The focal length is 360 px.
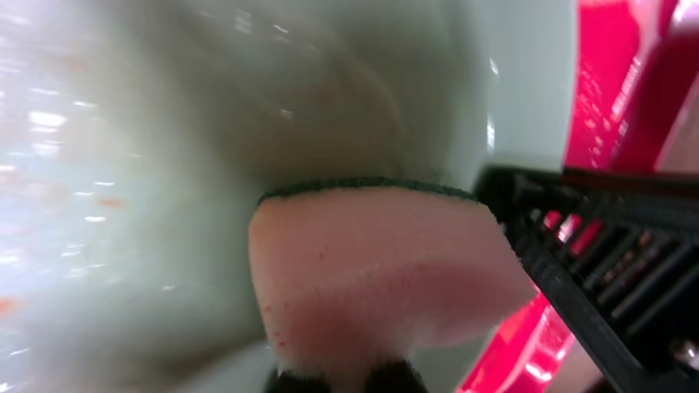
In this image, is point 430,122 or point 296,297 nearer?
point 296,297

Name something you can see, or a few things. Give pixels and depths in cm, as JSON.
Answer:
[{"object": "sponge", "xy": [371, 262], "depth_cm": 6.5}]

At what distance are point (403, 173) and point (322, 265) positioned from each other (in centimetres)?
4.1

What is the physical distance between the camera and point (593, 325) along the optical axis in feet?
0.31

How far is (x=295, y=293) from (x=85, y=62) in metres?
0.05

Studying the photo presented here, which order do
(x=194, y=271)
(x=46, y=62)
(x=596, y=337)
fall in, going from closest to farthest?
(x=46, y=62) → (x=194, y=271) → (x=596, y=337)

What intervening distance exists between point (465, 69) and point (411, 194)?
0.138 ft

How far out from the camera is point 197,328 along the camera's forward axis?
78 millimetres

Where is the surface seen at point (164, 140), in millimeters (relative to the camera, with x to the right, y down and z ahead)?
(-32, -10, 60)

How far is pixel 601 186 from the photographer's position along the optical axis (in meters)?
0.09

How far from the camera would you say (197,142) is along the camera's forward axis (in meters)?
0.06

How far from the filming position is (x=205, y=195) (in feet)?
0.22

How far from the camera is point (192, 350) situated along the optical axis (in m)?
0.08

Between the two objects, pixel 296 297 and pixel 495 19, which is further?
pixel 495 19

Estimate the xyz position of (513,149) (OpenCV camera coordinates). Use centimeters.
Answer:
(5.6, -1.6, 12.0)

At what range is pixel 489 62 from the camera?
0.10 metres

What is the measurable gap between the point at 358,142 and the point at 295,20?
1.15 inches

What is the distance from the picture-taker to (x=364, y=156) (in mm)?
84
